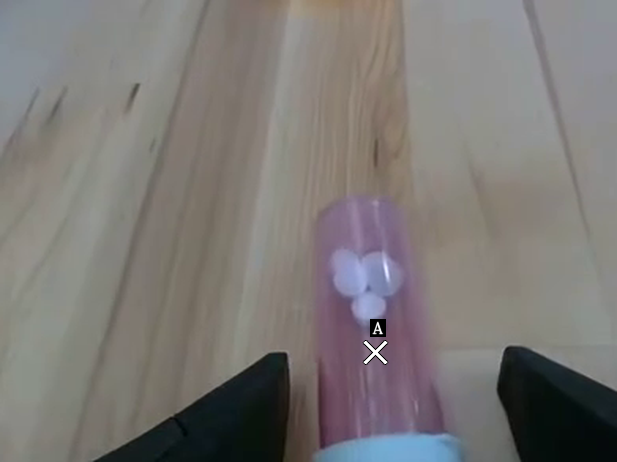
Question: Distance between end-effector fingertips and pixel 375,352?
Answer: The separation between the fingertips and pixel 375,352 measures 2.1 cm.

